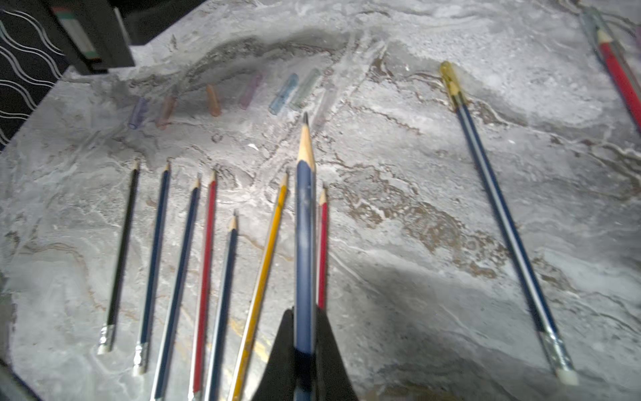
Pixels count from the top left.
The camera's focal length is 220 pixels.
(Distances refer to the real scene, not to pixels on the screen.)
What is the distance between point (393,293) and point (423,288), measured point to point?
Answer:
1.8 centimeters.
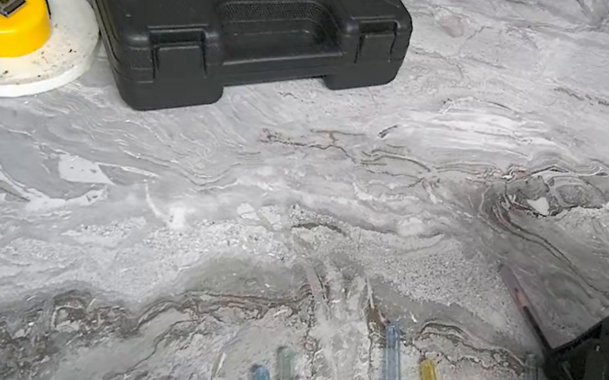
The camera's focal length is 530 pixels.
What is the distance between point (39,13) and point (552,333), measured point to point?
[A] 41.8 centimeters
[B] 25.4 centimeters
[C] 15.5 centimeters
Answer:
[A]
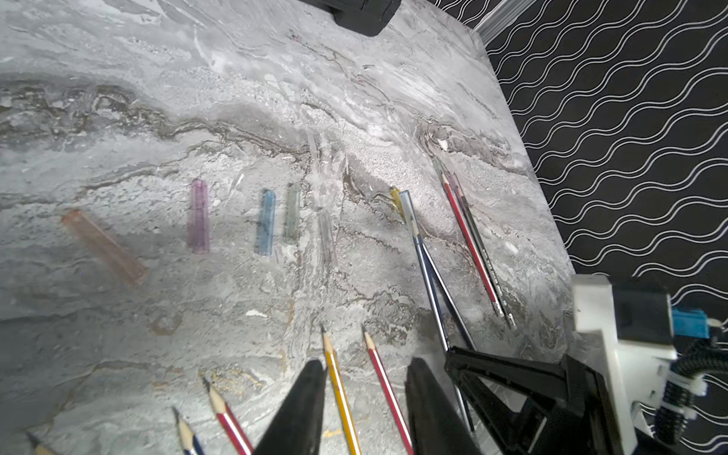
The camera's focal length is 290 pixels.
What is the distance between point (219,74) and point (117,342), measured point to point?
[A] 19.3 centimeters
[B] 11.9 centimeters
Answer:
[A]
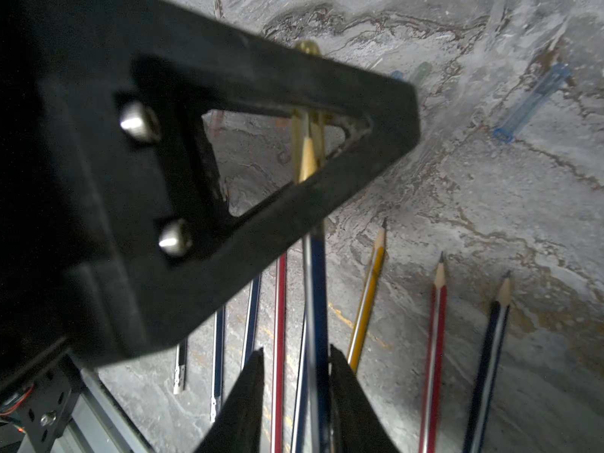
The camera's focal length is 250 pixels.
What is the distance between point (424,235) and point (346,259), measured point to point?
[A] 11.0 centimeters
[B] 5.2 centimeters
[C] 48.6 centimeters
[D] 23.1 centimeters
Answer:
[B]
